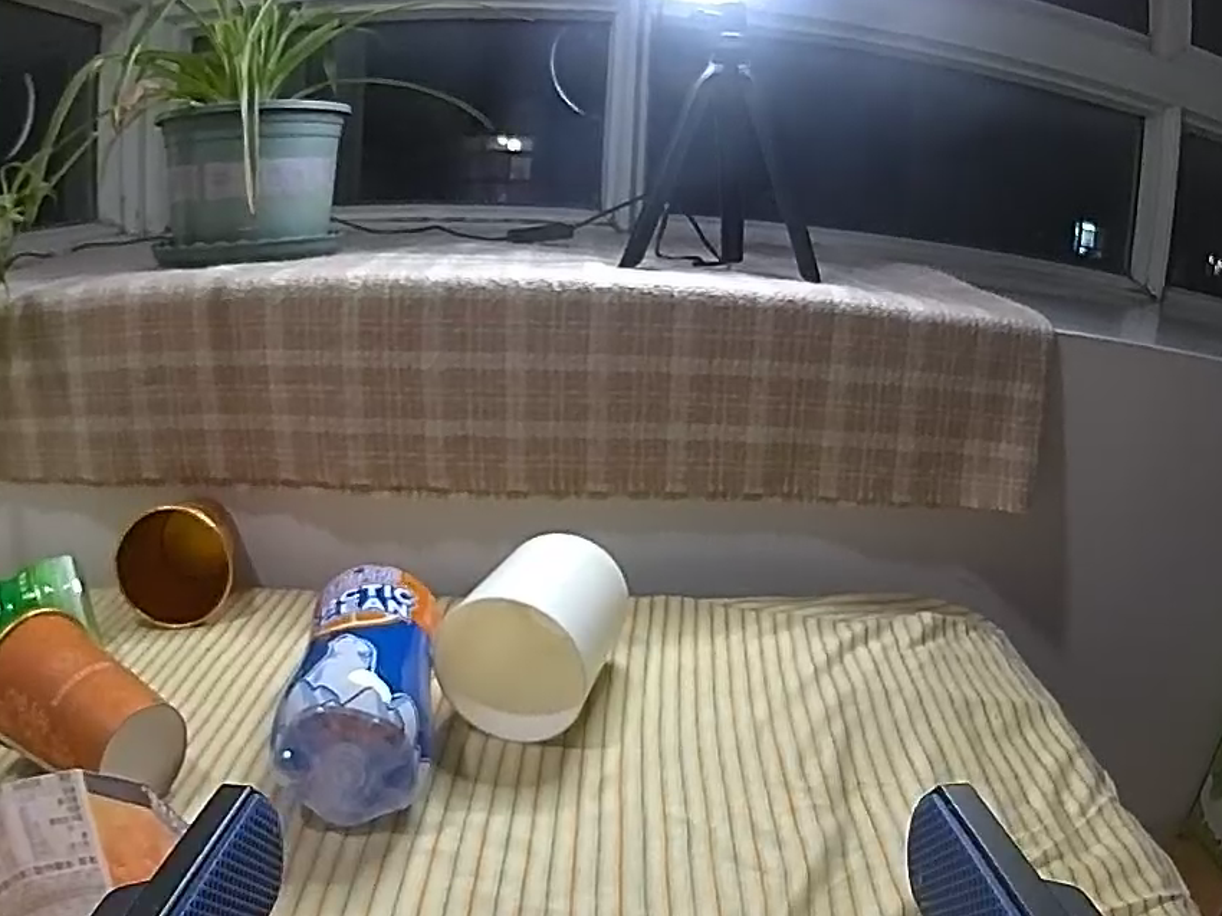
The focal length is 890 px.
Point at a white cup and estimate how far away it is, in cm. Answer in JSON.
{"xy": [528, 637], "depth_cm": 37.8}
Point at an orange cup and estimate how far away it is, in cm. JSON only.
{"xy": [56, 702], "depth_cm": 30.7}
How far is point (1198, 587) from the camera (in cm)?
58.5
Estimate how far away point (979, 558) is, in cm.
56.7
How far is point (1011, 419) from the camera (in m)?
0.515
